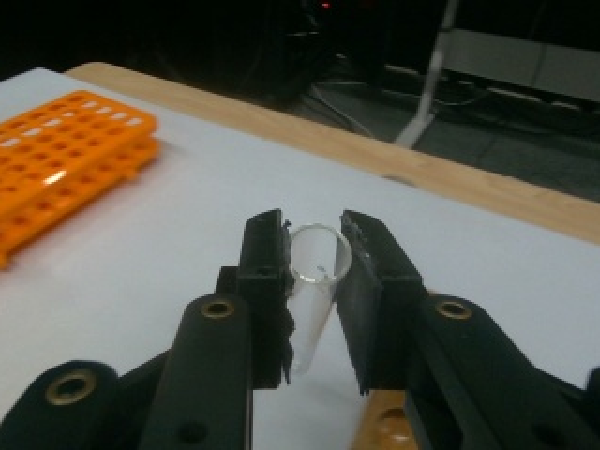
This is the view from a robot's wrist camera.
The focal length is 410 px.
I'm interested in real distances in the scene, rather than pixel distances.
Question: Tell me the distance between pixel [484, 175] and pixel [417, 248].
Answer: 172 mm

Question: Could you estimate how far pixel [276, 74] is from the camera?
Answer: 1607 mm

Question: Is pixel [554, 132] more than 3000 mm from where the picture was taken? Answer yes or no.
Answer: no

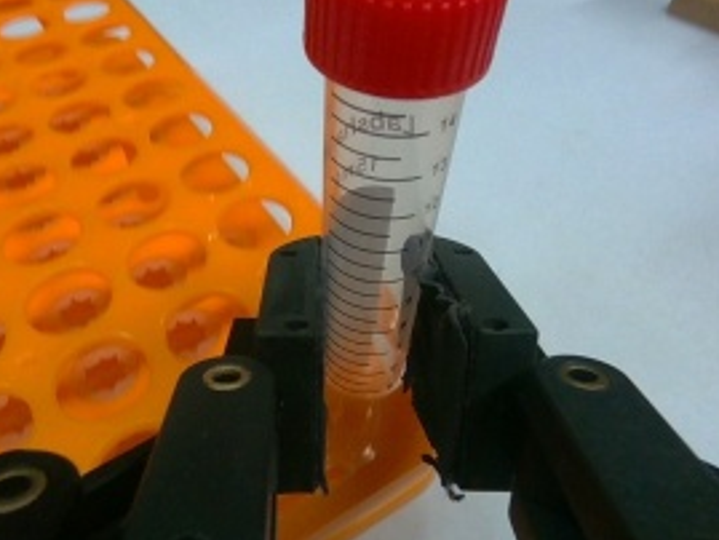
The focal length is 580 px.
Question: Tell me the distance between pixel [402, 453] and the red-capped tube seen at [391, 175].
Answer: 51 mm

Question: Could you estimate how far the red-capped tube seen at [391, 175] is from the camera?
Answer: 62 mm

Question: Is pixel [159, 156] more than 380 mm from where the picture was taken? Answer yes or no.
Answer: no

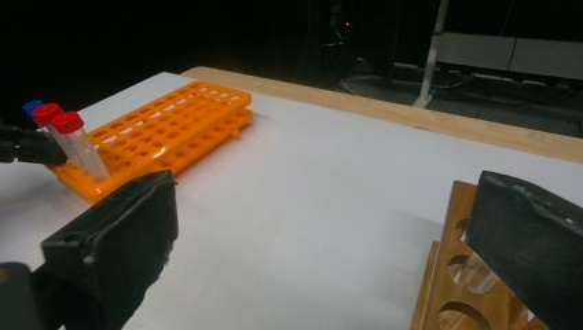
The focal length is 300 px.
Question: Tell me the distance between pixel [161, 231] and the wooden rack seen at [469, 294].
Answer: 146 mm

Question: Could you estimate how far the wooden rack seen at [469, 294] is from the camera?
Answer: 145 mm

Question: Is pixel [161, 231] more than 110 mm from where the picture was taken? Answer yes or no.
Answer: no

